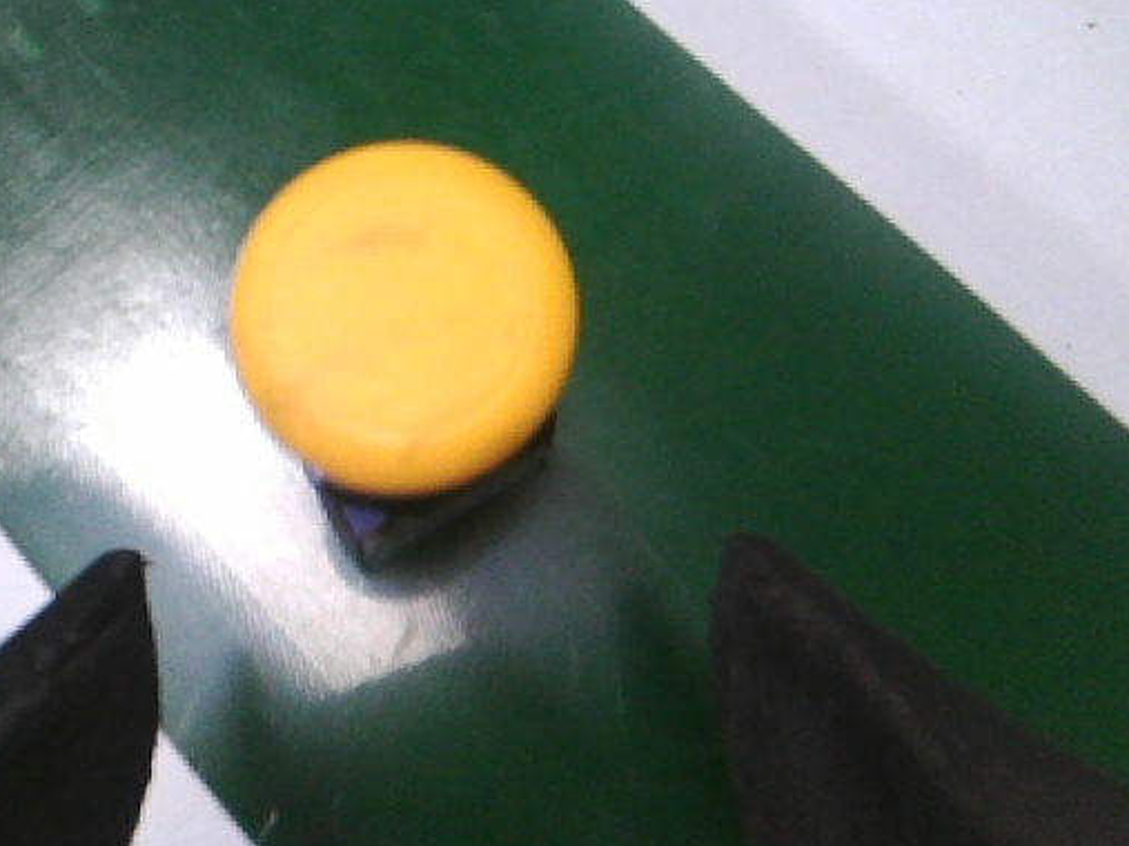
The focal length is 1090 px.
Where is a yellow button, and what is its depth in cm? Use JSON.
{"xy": [404, 312], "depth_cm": 12.0}
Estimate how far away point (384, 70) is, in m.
0.211
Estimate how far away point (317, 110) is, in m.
0.209
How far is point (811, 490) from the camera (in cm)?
18.6
